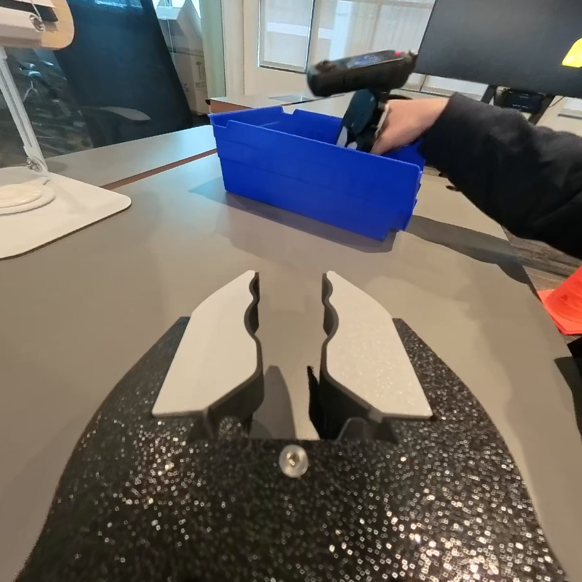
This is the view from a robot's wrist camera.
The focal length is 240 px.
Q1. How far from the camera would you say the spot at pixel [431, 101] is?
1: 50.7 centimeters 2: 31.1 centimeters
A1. 2: 31.1 centimeters

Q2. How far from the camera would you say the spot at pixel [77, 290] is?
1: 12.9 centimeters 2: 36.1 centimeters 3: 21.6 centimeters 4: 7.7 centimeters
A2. 3: 21.6 centimeters

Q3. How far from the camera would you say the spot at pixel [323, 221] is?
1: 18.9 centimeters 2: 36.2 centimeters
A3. 2: 36.2 centimeters

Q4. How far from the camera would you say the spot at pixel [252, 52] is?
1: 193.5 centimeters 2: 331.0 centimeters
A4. 2: 331.0 centimeters

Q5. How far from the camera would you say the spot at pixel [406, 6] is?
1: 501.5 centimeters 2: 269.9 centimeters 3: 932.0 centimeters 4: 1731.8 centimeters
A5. 2: 269.9 centimeters

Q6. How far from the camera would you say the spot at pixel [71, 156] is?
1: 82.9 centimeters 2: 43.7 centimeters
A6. 2: 43.7 centimeters

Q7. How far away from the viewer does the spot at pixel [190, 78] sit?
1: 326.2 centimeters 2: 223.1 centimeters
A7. 1: 326.2 centimeters

